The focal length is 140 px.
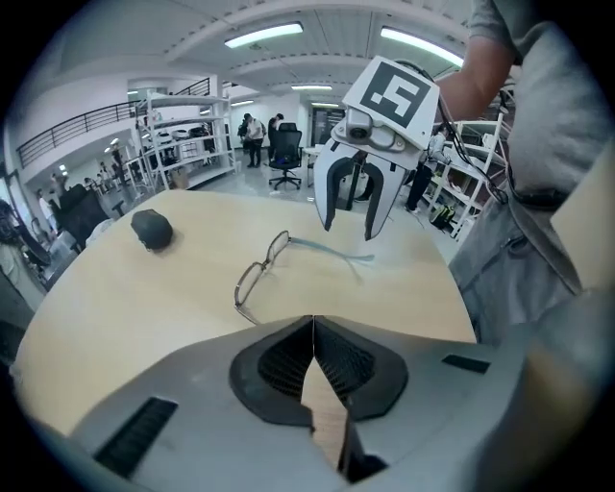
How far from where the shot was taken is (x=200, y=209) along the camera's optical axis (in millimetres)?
352

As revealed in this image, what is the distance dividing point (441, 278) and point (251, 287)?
1.163 ft

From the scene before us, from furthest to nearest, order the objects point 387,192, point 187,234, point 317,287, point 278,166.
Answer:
point 278,166
point 187,234
point 317,287
point 387,192

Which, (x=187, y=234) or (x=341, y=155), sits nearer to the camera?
(x=341, y=155)

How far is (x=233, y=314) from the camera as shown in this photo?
6.45 inches

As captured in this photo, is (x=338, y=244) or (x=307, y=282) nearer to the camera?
(x=307, y=282)

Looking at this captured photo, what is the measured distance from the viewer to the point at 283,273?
0.224 meters

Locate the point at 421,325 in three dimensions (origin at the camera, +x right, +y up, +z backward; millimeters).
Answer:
(161, -120, -165)

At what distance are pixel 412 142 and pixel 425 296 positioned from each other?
23.3 cm

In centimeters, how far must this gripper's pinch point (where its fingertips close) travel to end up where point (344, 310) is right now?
9.1

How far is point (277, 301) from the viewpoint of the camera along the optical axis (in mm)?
187

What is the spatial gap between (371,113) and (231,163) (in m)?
4.417

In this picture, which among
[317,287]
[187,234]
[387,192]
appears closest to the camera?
[387,192]

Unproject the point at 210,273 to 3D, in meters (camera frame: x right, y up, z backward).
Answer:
(-0.160, -0.049, -0.203)

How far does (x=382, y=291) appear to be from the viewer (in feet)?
0.688

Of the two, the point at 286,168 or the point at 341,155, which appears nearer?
the point at 341,155

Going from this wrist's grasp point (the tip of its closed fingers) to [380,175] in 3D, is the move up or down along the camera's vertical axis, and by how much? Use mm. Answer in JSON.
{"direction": "up", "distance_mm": 135}

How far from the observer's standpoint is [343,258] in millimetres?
260

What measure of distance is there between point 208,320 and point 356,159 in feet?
0.905

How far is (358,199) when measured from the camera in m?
2.633

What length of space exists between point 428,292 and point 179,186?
347.9cm

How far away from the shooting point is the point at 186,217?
31.8 cm

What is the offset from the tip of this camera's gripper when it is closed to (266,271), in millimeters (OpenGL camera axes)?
(-78, 8, -113)

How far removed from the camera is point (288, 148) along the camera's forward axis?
7.938ft

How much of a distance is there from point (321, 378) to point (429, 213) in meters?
3.490

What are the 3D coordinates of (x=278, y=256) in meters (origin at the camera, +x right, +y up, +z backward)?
(-0.057, -0.023, -0.249)

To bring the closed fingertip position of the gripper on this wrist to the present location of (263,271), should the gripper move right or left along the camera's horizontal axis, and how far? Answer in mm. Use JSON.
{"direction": "left", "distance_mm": 83}
